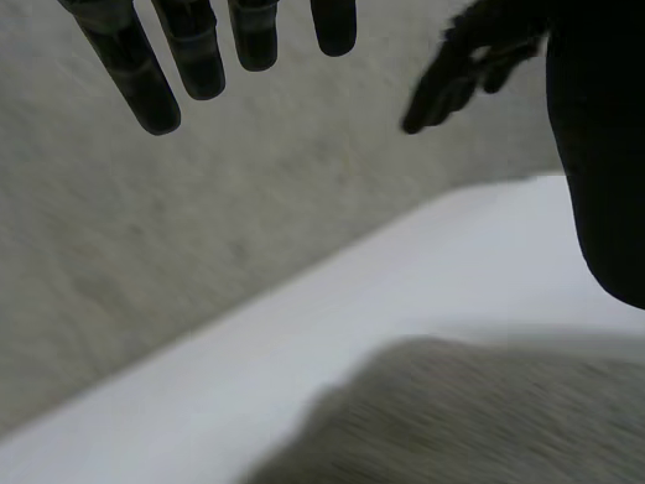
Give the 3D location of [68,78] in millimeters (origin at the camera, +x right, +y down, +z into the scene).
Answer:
(-288, -186, 566)

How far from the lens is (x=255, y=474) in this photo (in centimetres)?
30.8

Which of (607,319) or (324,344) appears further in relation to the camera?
(324,344)

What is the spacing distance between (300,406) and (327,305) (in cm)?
20.0

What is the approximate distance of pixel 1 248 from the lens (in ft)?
1.75

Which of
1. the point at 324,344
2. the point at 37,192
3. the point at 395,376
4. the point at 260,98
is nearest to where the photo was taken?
the point at 395,376

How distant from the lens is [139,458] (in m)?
0.38

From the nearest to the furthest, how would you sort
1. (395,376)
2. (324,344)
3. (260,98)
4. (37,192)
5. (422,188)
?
(395,376), (324,344), (37,192), (260,98), (422,188)

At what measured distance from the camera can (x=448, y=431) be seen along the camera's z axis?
0.915 ft

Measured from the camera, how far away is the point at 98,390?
57.1 cm

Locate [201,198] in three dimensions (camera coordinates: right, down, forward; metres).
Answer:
(-0.159, -0.057, 0.650)

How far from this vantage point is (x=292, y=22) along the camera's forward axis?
0.72m

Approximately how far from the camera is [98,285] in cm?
58.3

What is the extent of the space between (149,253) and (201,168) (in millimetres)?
128

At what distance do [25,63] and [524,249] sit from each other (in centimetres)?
57.1

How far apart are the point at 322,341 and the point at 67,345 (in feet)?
1.01

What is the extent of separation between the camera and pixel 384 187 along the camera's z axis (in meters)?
0.82

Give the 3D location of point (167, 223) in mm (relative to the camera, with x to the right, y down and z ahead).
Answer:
(-195, -24, 627)

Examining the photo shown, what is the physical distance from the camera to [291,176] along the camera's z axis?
72.5 cm

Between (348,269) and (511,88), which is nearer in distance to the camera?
(348,269)

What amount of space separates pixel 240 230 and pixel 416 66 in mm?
452

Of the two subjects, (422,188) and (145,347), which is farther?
(422,188)

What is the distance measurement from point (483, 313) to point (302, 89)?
1.562ft
